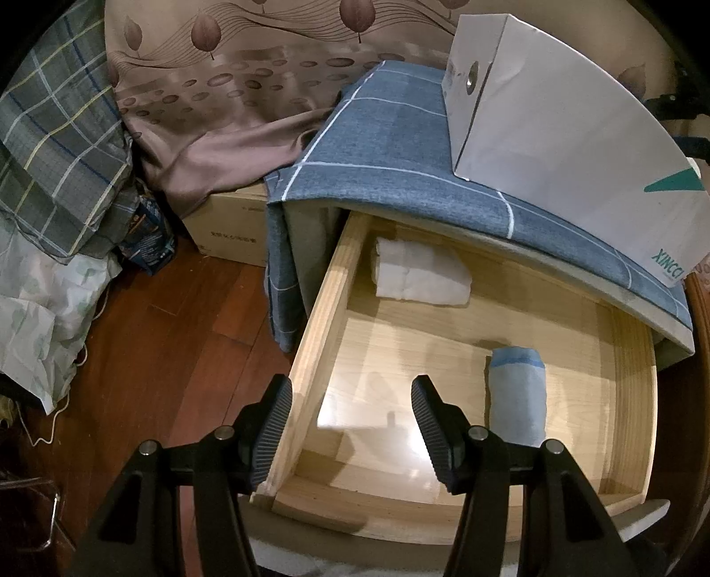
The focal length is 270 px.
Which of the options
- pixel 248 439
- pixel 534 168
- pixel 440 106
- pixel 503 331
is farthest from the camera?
pixel 503 331

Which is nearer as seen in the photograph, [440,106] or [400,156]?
[400,156]

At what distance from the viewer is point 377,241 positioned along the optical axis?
24.4 centimetres

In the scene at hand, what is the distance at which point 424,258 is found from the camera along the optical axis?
0.783ft

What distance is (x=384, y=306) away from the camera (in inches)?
10.34

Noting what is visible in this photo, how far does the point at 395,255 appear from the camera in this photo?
0.774 ft

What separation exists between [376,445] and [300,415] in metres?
0.090

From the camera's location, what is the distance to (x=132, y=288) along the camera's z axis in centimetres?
60.6

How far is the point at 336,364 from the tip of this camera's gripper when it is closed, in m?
0.108

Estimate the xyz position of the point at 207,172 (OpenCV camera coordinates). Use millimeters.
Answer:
(-281, -259, 436)

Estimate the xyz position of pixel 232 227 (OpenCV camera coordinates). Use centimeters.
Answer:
(-24.7, -16.2, 51.9)

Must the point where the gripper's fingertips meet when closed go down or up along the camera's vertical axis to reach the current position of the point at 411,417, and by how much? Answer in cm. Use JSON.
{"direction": "down", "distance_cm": 6.3}

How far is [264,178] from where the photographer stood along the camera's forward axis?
0.443 meters

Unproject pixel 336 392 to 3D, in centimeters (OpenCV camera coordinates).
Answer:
(-1.2, 7.5, 22.6)

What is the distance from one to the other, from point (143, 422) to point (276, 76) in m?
0.781

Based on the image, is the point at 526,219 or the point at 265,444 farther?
the point at 526,219

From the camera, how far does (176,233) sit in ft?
2.160

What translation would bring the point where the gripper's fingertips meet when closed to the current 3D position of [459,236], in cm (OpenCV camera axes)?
(6.2, -7.3, 1.2)

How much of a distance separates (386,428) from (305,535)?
4.84 inches

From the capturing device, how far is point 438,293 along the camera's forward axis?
243 mm

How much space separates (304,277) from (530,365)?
0.216 meters

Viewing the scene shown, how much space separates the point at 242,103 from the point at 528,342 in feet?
2.068

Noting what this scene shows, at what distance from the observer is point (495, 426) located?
0.195 meters

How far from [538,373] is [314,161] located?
0.245 meters

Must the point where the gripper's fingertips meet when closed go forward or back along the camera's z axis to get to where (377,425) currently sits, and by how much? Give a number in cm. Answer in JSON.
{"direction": "forward", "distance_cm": 8.4}

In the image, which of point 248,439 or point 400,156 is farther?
point 400,156

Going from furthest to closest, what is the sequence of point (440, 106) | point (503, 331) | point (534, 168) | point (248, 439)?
point (503, 331) > point (440, 106) > point (534, 168) > point (248, 439)
